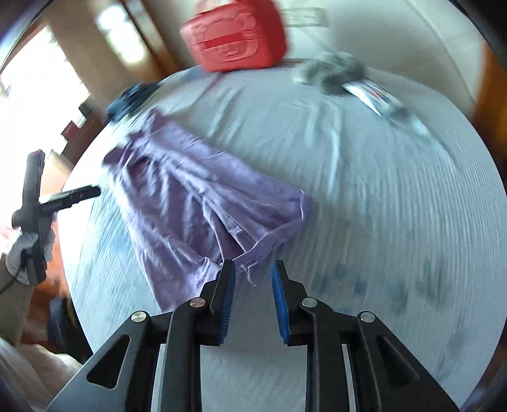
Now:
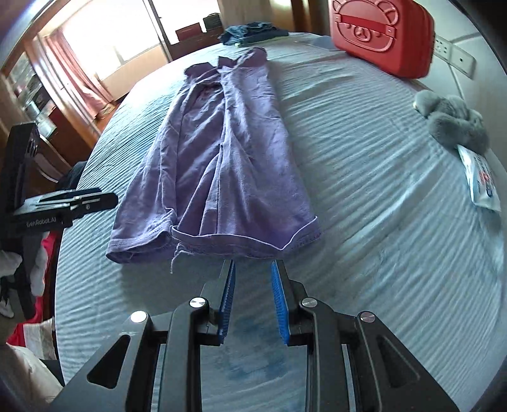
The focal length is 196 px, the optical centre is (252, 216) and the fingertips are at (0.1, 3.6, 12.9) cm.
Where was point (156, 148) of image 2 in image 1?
[141, 232]
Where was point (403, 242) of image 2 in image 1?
[357, 168]
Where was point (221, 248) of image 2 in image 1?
[270, 245]
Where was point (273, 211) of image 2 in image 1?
[276, 206]
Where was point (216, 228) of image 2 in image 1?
[253, 240]
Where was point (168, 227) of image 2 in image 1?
[217, 268]
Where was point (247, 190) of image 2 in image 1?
[252, 204]
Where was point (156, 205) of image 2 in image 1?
[184, 268]
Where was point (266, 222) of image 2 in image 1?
[278, 214]
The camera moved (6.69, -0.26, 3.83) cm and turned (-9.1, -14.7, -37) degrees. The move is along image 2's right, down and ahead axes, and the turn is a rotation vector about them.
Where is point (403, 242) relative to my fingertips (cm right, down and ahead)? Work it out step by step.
Same point in image 1: (357, 168)
Lens distortion: too large to triangulate
Depth by eye ≈ 13.0 cm
Right of the camera ≈ 13.1 cm
Down from the camera ≈ 2.3 cm
Offset = (right, down, depth) - fingertips = (13.1, 2.3, 13.0) - (0.1, 3.6, 12.9) = (13.0, -1.3, 0.1) cm
If I closed now, would that point be between the fingertips? no
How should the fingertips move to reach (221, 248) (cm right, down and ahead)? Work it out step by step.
Same point in image 1: (270, 245)
Lens distortion: small
Without the rotation = (270, 245) rotated by (9.1, 14.7, 37) degrees = (306, 237)
Parallax in x = 306 - 221 = 85 px
Pixels from centre = 306 - 252 = 54 px
Depth = (focal length × move right - pixels from centre × move ahead) / parallax = (196 × 6.69 - 54 × 3.83) / 85 = (1311.24 - 206.82) / 85 = 1104.42 / 85 = 13.0 cm
Right of the camera = (x - centre x) × depth / focal length = (221 - 252) × 13.0 / 196 = -2.1 cm
Down from the camera = (y - centre y) × depth / focal length = (248 - 216) × 13.0 / 196 = 2.1 cm
Offset = (right, down, depth) - fingertips = (-2.1, 2.1, 13.0) - (0.1, 3.6, 12.9) = (-2.2, -1.5, 0.1) cm
If I closed now, would that point be between the fingertips? maybe
